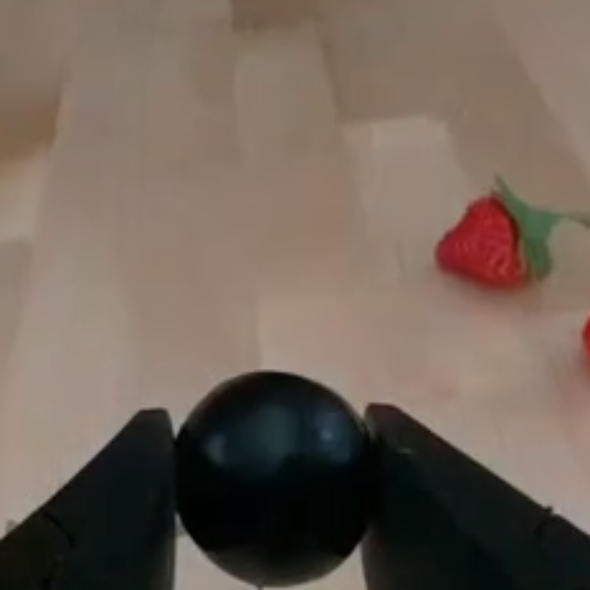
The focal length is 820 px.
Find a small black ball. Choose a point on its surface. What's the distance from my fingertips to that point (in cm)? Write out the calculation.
Where the fingertips would meet: pixel (271, 452), depth ≈ 11.0 cm
Small black ball: pixel (274, 474), depth ≈ 8.9 cm
Ahead = object depth − fingertip depth = 8.9 − 11.0 = -2.1 cm
Right of the fingertips ≈ -0.2 cm
Down from the fingertips ≈ -0.1 cm
Straight-line distance = √(ahead² + right² + down²) = √((-2.1)² + (-0.2)² + (-0.1)²) = 2.1 cm
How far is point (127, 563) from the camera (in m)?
0.067
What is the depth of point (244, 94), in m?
0.408
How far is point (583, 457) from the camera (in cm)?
24.4
